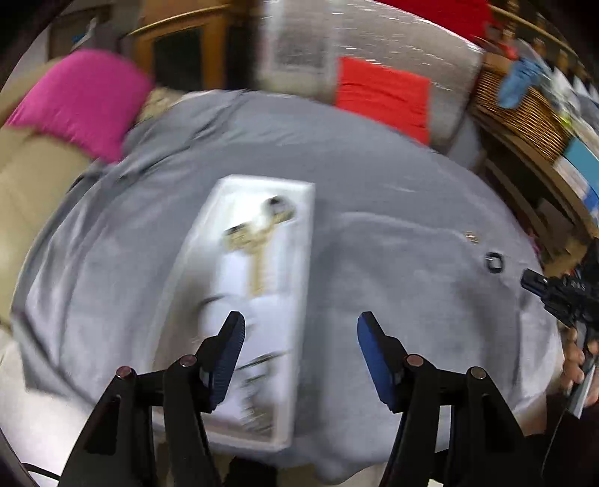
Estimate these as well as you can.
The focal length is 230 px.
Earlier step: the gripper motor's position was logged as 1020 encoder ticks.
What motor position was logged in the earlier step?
1020 encoder ticks
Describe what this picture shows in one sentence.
Two black gripper fingers reach over a grey cloth-covered surface holding a white tray of small metallic items, with bright cushions and a wicker basket around it.
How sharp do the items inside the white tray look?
They look blurry.
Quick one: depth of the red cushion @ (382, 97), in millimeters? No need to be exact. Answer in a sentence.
The camera is 701 mm from the red cushion @ (382, 97).
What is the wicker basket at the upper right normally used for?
It is used for holding or storing things.
